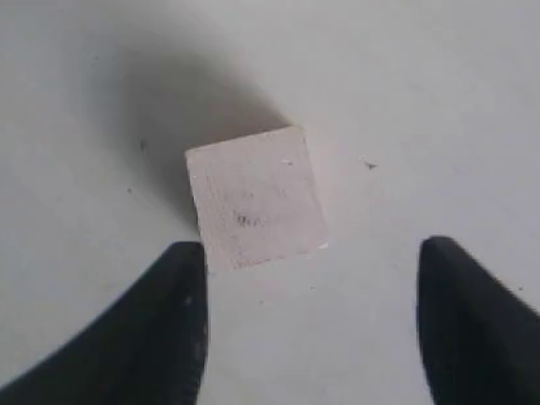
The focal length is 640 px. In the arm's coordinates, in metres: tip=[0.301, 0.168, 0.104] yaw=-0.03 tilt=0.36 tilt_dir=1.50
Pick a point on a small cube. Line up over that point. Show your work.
Small cube: pixel (253, 182)
Where the gripper would land: (300, 219)
Offset right in the picture ≈ -0.015 m
Offset up in the picture ≈ 0.011 m
Picture right, in the arm's axes = (cos(yaw), sin(yaw)) = (cos(-0.03), sin(-0.03)) = (1.000, -0.030)
Picture up, in the arm's axes = (-sin(yaw), cos(yaw)) = (0.030, 1.000)
Move = offset right × picture right + offset up × picture up = -0.015 × (1.000, -0.030) + 0.011 × (0.030, 1.000) = (-0.015, 0.011) m
Goal = tip + move = (0.301, 0.168) + (-0.015, 0.011) = (0.286, 0.179) m
Distance to move = √((-0.015)² + 0.011²) = 0.019 m
Lined up already (within 0.02 m)? 0.019 < 0.02, so yes
